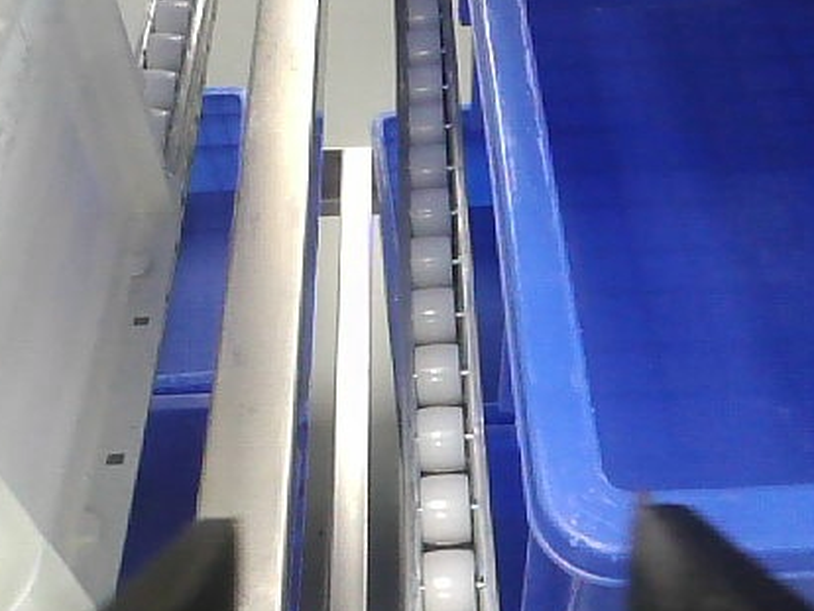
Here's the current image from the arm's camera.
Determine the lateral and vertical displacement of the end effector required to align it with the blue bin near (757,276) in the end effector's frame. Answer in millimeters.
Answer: 162 mm right and 83 mm down.
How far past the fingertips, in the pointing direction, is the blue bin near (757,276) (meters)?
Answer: Roughly 0.359 m.
